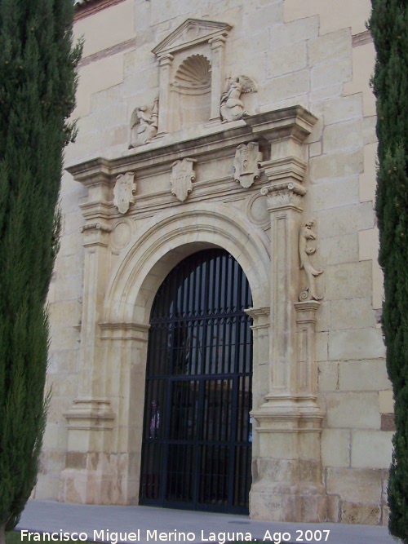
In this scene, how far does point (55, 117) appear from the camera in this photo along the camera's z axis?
693 centimetres

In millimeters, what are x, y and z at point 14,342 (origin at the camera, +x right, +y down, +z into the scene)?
(-1434, 530, 6230)

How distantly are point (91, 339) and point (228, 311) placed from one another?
6.56 ft

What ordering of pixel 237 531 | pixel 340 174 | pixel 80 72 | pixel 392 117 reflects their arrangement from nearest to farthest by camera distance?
pixel 392 117 → pixel 237 531 → pixel 340 174 → pixel 80 72

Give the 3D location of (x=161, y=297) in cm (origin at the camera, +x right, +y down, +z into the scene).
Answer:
(-60, 36, 1158)

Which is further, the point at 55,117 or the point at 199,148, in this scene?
the point at 199,148

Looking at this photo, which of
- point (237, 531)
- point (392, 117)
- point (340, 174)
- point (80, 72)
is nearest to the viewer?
point (392, 117)

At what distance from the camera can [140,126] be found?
1170 cm

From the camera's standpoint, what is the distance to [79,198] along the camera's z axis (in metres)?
12.4

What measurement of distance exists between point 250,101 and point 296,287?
8.70 ft

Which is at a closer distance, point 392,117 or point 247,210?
point 392,117

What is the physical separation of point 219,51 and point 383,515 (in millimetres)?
6175

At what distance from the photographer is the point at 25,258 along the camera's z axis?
253 inches

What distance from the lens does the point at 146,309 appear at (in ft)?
37.7

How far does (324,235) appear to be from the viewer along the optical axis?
375 inches

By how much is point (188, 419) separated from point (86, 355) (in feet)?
5.44

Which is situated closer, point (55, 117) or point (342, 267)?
point (55, 117)

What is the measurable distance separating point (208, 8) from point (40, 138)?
5433mm

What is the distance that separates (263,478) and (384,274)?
3.63m

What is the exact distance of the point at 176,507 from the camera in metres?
10.7

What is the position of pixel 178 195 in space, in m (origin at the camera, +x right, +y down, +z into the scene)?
(-0.34, -1.01, 10.84)

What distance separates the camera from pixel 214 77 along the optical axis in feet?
35.8

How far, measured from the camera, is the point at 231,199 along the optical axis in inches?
409
